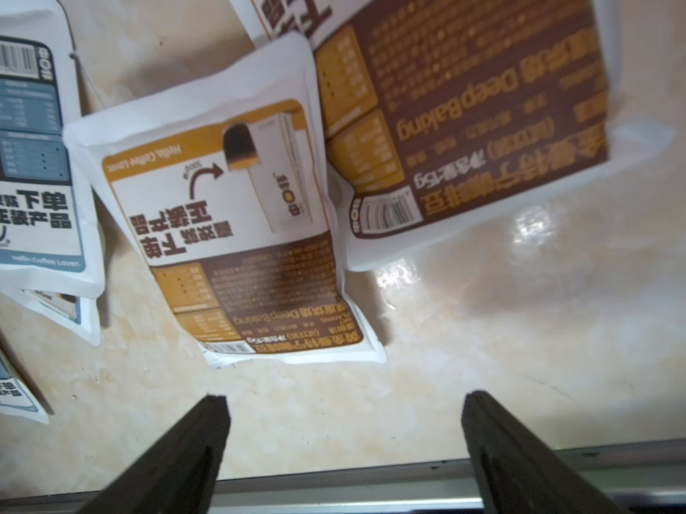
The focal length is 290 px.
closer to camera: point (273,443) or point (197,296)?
point (197,296)

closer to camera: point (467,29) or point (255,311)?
point (467,29)

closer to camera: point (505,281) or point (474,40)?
point (474,40)

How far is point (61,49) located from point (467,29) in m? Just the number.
0.167

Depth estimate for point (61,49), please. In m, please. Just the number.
0.125

